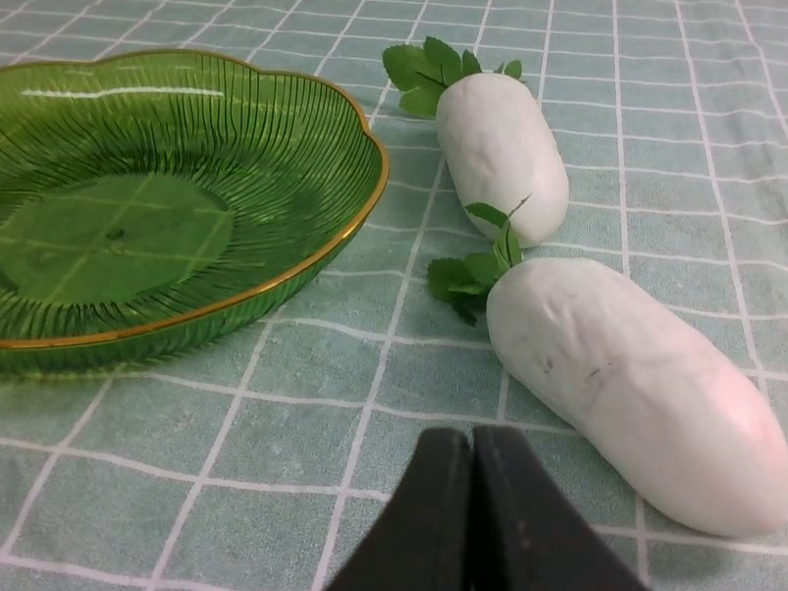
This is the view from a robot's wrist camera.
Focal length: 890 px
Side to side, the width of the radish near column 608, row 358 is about 5.1 centimeters.
